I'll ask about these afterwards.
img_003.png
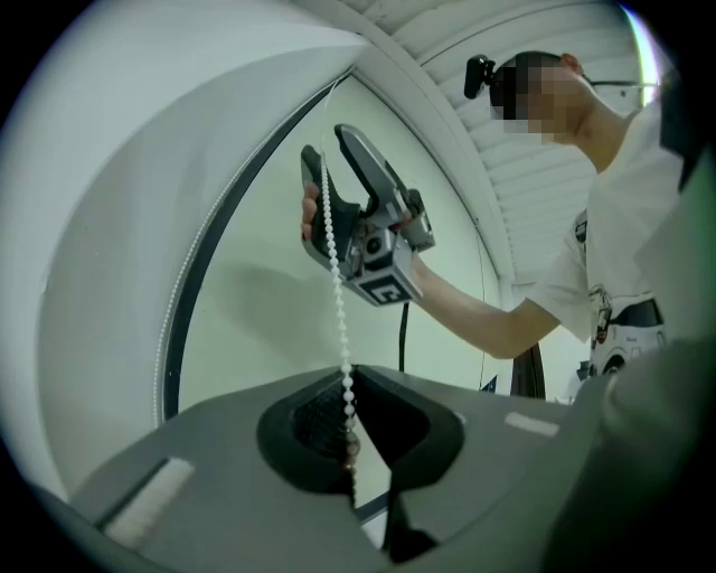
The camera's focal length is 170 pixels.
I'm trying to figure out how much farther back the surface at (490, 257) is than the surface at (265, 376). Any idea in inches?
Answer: Approximately 71.8 inches
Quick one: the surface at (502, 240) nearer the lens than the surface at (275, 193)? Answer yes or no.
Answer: No
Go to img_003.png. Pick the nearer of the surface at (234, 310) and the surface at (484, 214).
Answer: The surface at (234, 310)
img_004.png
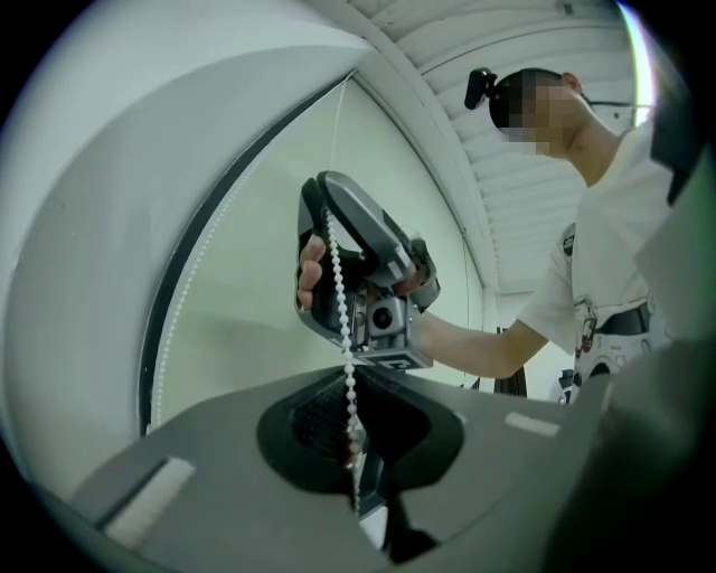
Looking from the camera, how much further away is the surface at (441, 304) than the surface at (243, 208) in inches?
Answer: Approximately 24.2 inches
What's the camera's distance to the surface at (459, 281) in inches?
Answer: Approximately 49.9 inches
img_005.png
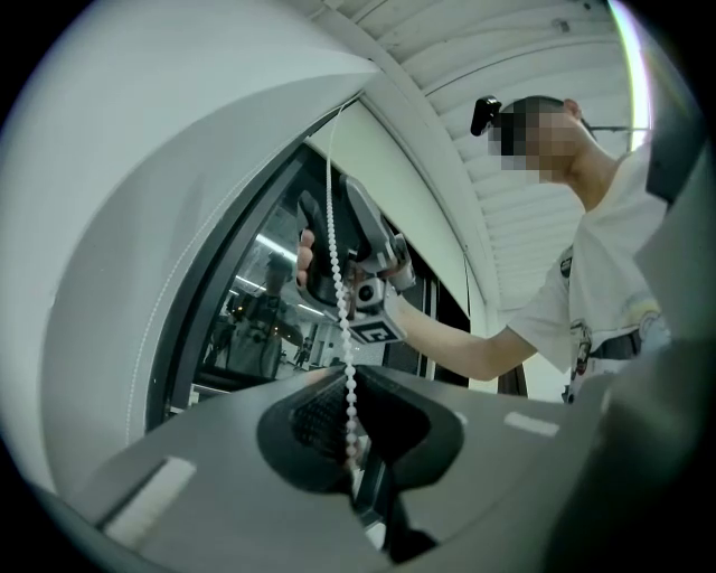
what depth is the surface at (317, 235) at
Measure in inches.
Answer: Approximately 6.4 inches
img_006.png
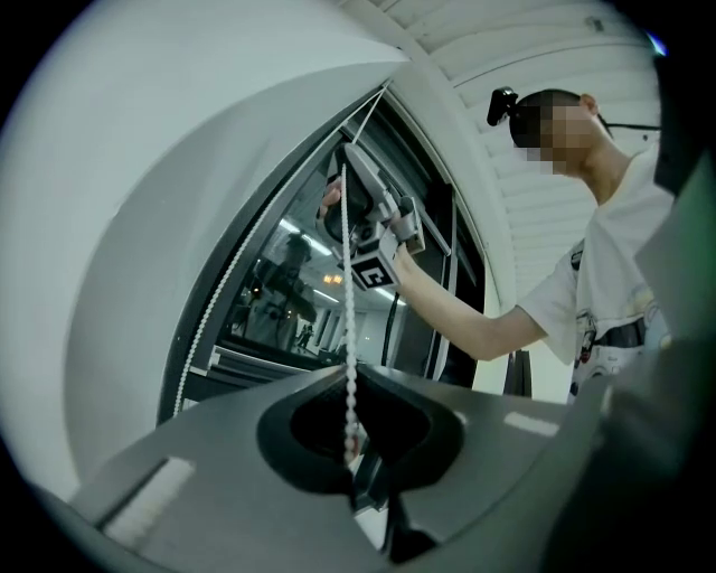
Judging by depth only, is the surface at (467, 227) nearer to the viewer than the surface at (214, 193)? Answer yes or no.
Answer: No
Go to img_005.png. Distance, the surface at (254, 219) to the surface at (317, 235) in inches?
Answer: Approximately 7.9 inches
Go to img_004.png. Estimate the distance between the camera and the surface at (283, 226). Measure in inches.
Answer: Approximately 11.5 inches
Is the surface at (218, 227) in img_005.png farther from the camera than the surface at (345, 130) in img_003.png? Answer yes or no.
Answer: Yes
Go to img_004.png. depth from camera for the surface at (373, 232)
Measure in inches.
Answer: Approximately 5.1 inches
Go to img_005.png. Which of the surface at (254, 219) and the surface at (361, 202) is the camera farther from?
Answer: The surface at (254, 219)
